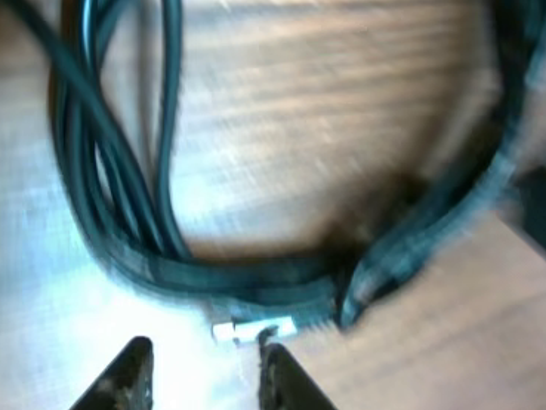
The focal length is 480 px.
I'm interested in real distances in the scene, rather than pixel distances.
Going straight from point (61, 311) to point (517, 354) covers twenty-six centimetres.
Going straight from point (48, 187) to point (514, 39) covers fourteen centimetres.
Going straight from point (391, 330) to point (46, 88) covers eighteen centimetres.
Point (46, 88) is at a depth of ten centimetres.
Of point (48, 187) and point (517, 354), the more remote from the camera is point (517, 354).
